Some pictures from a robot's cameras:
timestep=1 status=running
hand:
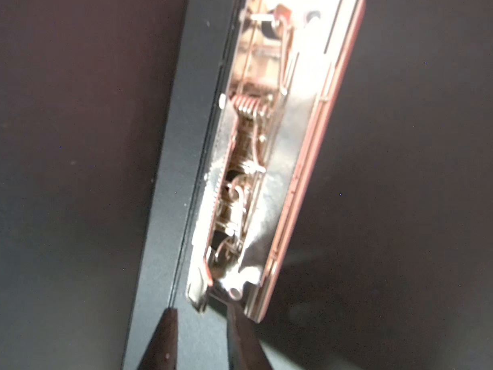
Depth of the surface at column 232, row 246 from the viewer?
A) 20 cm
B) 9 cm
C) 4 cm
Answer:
B) 9 cm
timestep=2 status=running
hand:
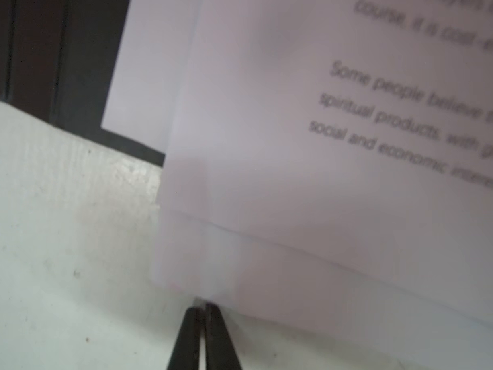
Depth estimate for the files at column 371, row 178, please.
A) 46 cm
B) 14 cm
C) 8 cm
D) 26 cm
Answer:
C) 8 cm
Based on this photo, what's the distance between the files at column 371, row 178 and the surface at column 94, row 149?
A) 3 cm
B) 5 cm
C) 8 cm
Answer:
C) 8 cm
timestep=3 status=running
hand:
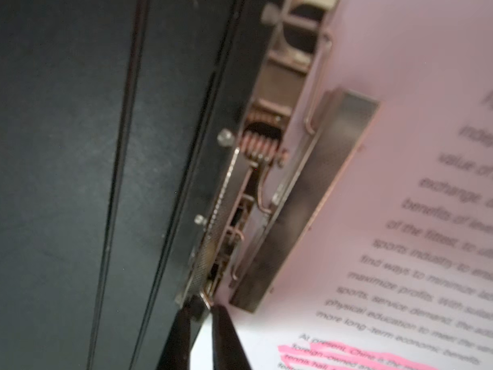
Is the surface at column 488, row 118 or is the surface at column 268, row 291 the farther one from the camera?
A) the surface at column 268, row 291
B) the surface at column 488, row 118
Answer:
A) the surface at column 268, row 291
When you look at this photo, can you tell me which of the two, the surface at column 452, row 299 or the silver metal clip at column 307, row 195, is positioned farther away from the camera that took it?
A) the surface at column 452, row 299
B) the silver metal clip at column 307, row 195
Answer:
A) the surface at column 452, row 299
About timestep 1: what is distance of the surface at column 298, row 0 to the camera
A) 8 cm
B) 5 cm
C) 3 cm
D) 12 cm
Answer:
A) 8 cm
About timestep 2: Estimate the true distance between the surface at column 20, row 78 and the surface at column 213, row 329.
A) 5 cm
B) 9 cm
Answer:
B) 9 cm
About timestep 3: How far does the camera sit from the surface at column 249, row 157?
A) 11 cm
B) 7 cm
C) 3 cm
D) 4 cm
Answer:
B) 7 cm
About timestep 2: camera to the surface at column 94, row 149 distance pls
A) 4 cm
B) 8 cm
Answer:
B) 8 cm
